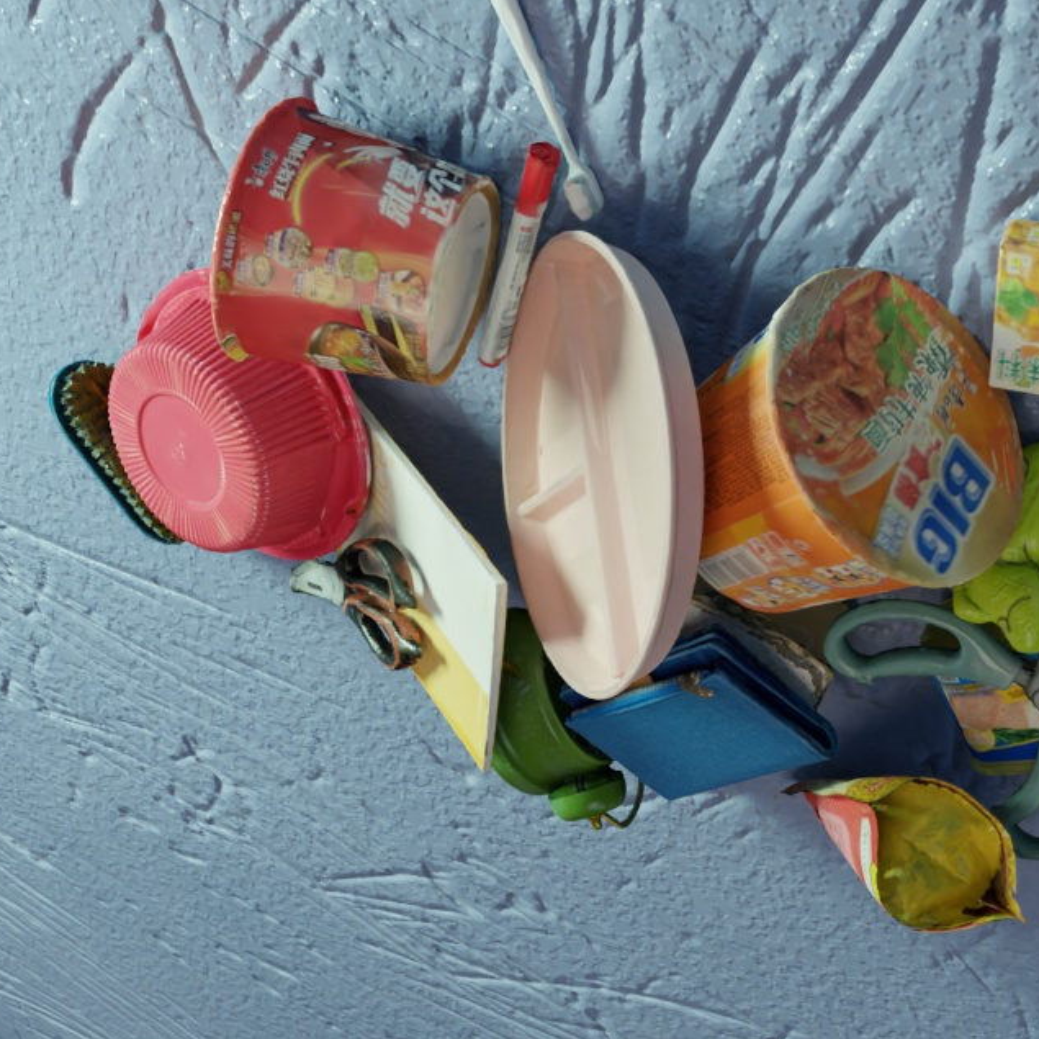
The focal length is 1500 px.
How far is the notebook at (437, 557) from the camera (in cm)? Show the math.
Edge pixels: (359, 404), (497, 705)
True size across the view ≈ 19.5 cm
Apparent size = sqrt((497 - 359)^2 + (705 - 404)^2) = 331 px
Depth = focal length * true size / apparent size = 1500 * 19.5 / 331 = 88.4 cm
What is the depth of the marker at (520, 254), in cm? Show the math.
Edge pixels: (547, 143), (486, 366)
True size across the view ≈ 11.9 cm
Apparent size = sqrt((547 - 486)^2 + (366 - 143)^2) = 231 px
Depth = focal length * true size / apparent size = 1500 * 11.9 / 231 = 77.3 cm
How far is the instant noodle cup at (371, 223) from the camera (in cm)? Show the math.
Edge pixels: (214, 241), (498, 241)
True size across the view ≈ 14.3 cm
Apparent size = 498 - 214 = 284 px
Depth = focal length * true size / apparent size = 1500 * 14.3 / 284 = 75.5 cm
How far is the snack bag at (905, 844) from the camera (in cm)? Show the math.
Edge pixels: (788, 788), (1021, 918)
True size across the view ≈ 15.1 cm
Apparent size = sqrt((1021 - 788)^2 + (918 - 788)^2) = 267 px
Depth = focal length * true size / apparent size = 1500 * 15.1 / 267 = 84.8 cm
